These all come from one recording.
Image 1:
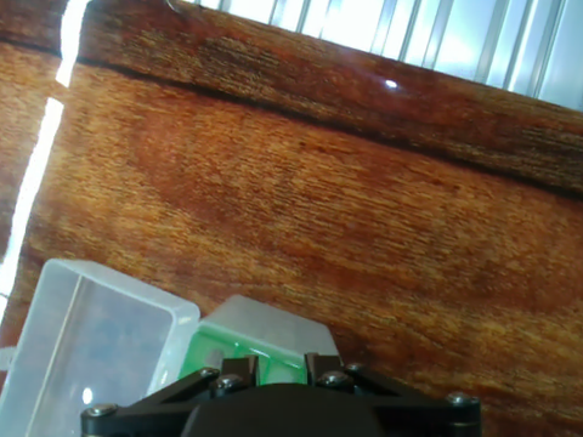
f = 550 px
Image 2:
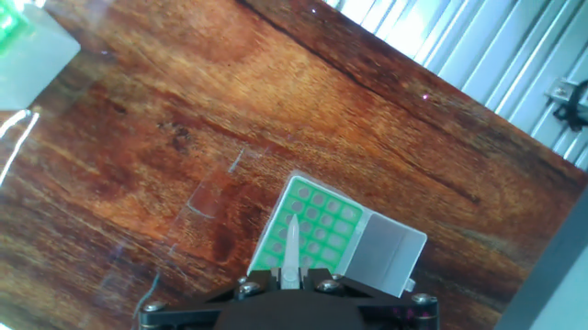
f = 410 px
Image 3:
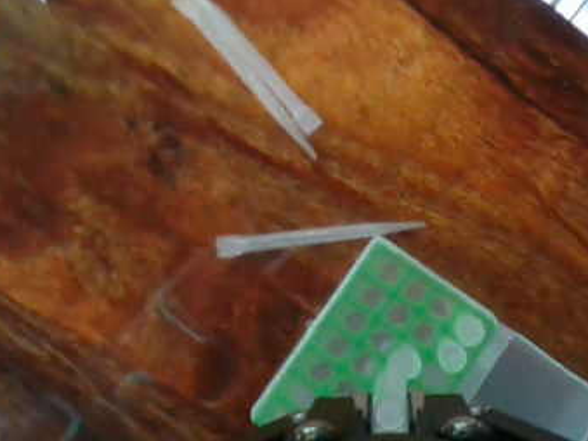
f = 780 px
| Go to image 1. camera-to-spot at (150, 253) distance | 41.6 cm |
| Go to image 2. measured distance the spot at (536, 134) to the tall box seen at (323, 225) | 35.6 cm |
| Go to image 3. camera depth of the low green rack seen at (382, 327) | 44.4 cm |
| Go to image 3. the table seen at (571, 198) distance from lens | 56.2 cm |
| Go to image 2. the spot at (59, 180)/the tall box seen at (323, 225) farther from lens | the spot at (59, 180) |
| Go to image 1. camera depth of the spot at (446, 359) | 41.0 cm |
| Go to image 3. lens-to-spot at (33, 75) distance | 58.3 cm |
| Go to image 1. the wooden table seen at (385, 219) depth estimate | 41.0 cm |
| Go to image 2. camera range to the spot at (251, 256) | 58.8 cm |
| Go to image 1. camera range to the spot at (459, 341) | 41.0 cm |
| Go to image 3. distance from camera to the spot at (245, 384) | 58.5 cm |
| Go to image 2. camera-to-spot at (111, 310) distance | 58.7 cm |
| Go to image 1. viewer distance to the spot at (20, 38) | 41.5 cm |
